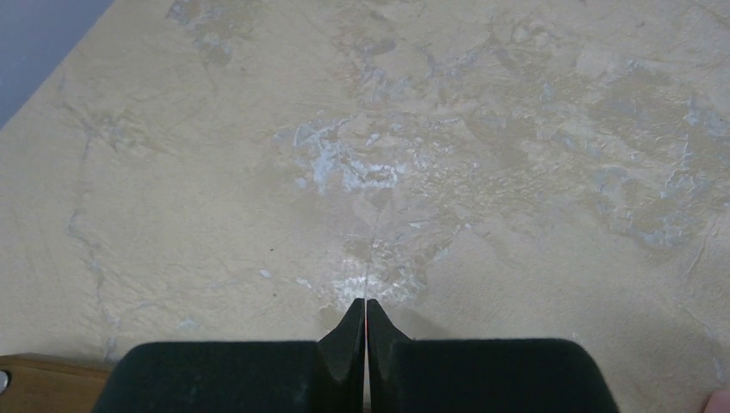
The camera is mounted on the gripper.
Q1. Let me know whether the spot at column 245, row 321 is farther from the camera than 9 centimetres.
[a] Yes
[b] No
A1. a

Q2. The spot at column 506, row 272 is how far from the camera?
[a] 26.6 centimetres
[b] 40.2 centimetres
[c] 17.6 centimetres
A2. c

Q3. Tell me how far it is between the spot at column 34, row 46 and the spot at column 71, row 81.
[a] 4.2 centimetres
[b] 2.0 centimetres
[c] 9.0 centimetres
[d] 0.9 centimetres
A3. a

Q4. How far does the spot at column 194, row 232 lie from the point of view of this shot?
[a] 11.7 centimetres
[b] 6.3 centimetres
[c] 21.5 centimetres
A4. c

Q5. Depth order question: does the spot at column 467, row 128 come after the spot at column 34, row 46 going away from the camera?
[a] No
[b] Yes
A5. a

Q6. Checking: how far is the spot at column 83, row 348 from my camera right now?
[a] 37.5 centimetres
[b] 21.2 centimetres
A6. b

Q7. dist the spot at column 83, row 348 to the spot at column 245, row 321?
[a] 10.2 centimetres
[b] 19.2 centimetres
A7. a

